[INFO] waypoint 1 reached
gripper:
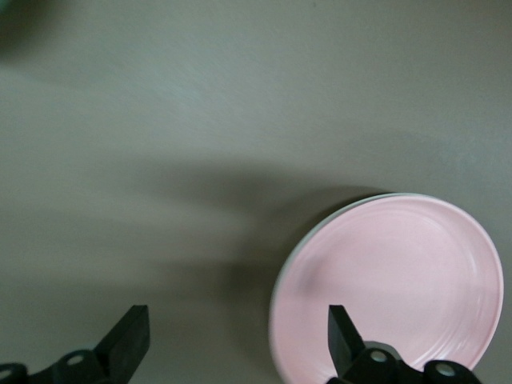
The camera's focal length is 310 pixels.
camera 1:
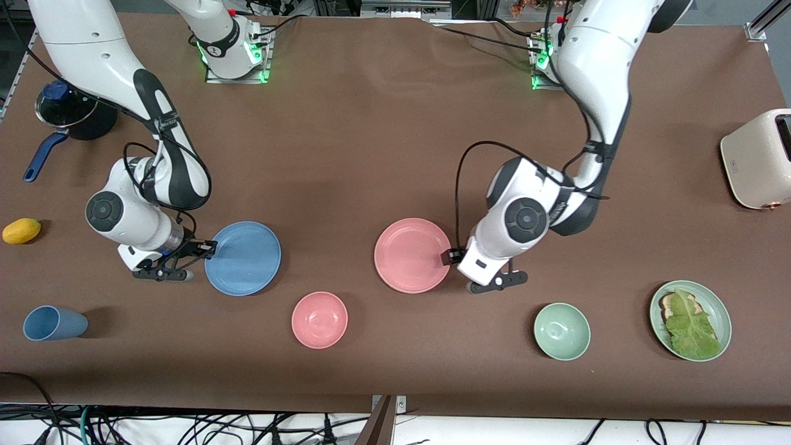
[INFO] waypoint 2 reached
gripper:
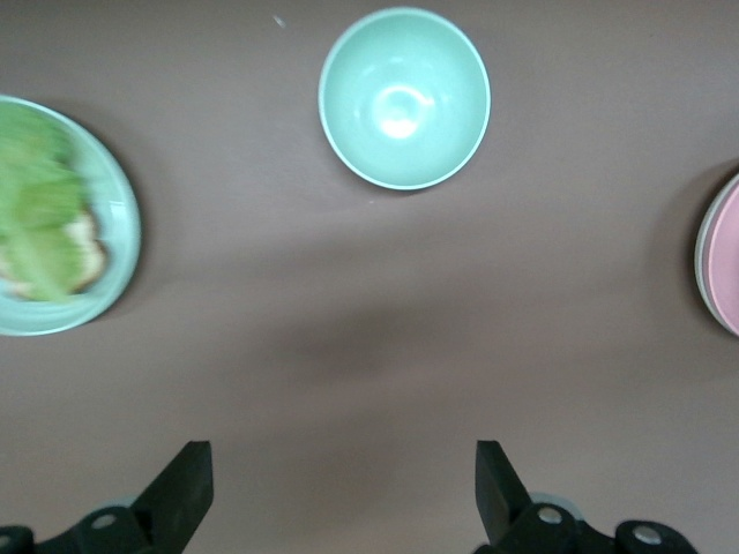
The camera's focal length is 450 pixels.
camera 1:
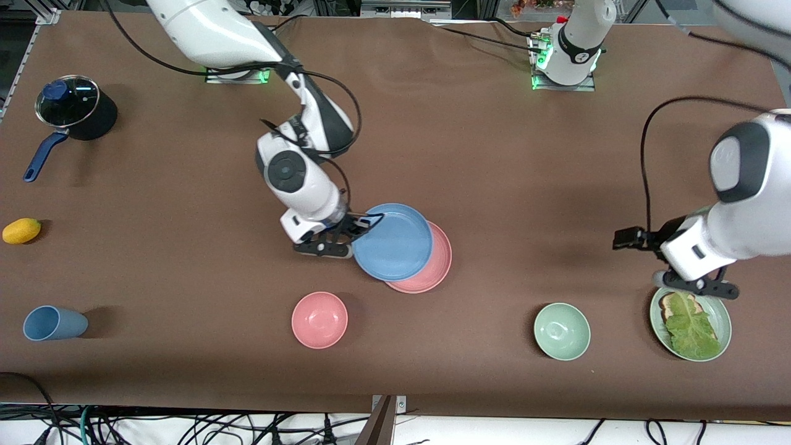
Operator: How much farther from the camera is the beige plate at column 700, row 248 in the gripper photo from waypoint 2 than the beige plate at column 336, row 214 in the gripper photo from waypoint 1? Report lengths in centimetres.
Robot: 18.1
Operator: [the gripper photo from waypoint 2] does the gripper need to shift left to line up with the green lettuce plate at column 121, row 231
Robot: yes
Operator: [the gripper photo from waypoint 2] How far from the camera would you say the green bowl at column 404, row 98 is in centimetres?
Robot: 38.8
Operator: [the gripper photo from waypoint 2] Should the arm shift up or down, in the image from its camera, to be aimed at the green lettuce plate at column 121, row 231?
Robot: up
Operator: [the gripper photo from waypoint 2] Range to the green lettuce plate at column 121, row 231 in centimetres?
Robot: 39.3
